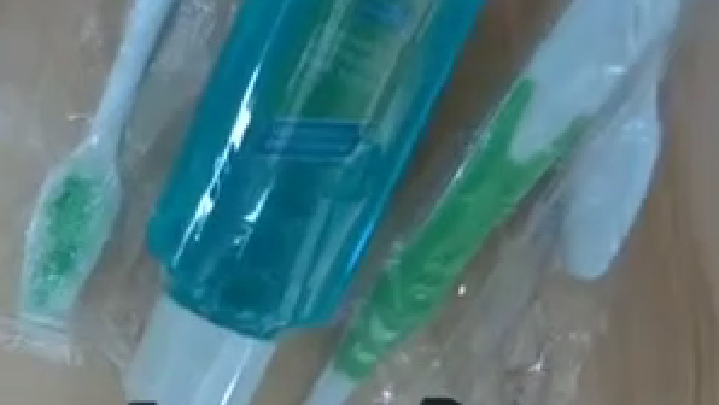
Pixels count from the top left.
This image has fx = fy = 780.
I need the actual distance from the teal tube near (310, 138) to point (606, 235), not the on-screen one. (in centimetres) Roughly is fine.
7 centimetres
How far away does point (360, 374) sit from the point where this was shot, in centimetres? Roughly is fine.
16 centimetres
What distance is the teal tube near (310, 138) from the camera at, in centimetres? Roughly is fine.
13 centimetres
If you stretched a string from point (700, 213) straight to point (324, 266), how long would it be, in centimetres? Roughly is fine.
8 centimetres
Estimate the distance from the camera to point (244, 263). (in centimetres) Roughly is fine.
13 centimetres
Along the viewing direction, how far away is point (343, 348), in centimetres? Roughly is fine.
15 centimetres
